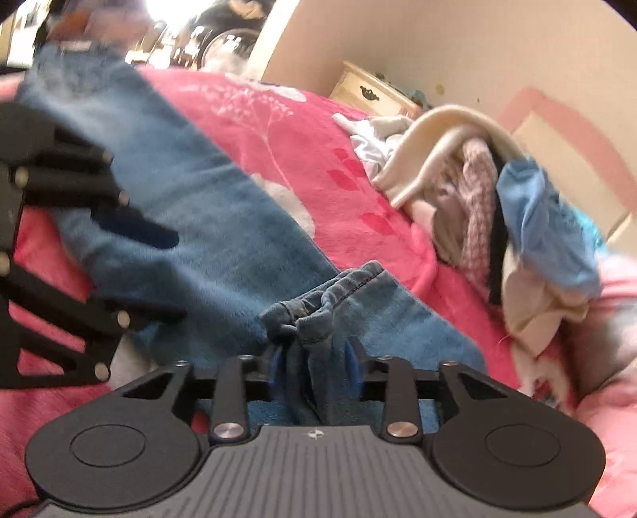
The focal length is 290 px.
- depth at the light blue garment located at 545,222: 27.6 centimeters
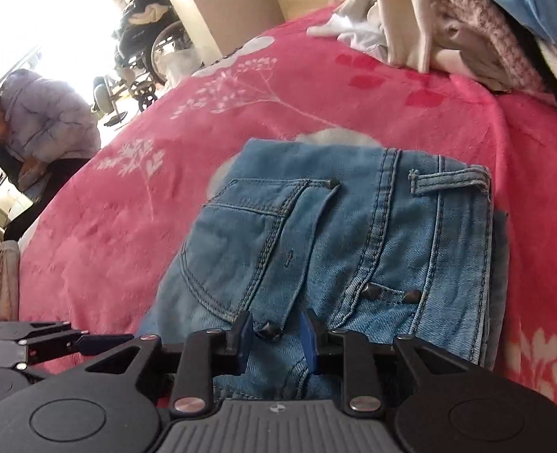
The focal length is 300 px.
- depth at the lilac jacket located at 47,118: 74.0 centimeters
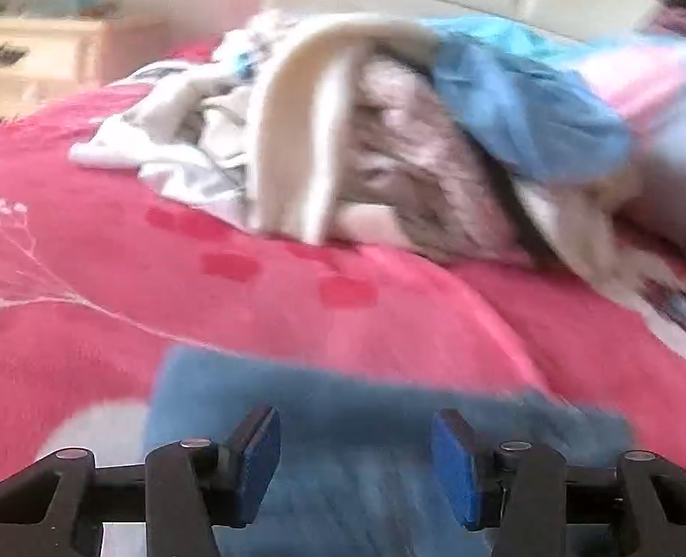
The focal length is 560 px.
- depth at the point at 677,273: 56.4 centimeters
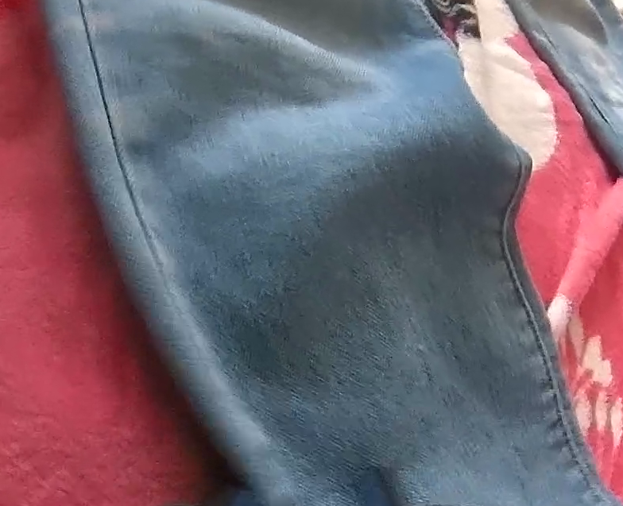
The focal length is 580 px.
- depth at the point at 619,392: 23.0 centimeters
